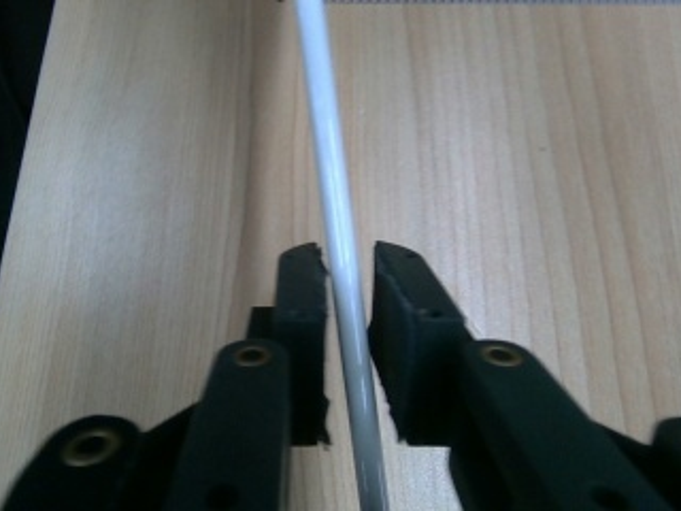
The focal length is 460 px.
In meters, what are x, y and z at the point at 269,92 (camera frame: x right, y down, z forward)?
(-0.029, -0.066, 0.185)

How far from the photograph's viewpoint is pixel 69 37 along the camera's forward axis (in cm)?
18.6

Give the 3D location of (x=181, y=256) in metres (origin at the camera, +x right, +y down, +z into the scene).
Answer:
(-0.058, 0.000, 0.165)

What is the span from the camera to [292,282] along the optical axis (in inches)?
3.34

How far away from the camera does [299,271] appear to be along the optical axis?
0.089 meters

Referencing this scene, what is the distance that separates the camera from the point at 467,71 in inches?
7.60

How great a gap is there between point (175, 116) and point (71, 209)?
54mm

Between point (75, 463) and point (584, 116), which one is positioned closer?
point (75, 463)

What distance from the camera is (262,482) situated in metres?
0.048

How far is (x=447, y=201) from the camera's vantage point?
178mm

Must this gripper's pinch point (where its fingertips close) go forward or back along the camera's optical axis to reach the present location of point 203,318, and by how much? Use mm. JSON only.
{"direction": "forward", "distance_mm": 48}

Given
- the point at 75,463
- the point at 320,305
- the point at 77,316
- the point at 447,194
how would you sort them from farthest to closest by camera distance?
the point at 447,194, the point at 77,316, the point at 320,305, the point at 75,463

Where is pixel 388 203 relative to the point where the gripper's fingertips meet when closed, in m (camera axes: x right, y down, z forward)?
(0.017, -0.026, 0.063)

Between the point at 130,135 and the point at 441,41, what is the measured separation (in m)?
0.133

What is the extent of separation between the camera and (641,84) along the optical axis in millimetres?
197

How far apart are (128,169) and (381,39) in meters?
0.116

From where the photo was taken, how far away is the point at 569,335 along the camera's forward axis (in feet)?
0.551

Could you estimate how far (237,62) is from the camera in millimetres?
188

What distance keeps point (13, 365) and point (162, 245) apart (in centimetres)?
6.5

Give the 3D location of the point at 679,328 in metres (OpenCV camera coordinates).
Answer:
(0.119, 0.026, 0.171)

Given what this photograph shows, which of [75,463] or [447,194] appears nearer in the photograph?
[75,463]

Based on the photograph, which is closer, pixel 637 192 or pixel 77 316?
pixel 77 316

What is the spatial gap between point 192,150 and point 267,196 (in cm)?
3.5

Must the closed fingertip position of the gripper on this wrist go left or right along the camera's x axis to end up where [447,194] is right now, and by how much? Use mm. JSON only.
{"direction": "right", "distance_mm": 40}

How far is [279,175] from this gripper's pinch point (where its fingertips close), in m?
0.077

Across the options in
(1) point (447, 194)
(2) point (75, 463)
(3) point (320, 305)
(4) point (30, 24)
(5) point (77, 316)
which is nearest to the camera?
(2) point (75, 463)

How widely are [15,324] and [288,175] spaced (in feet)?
0.367
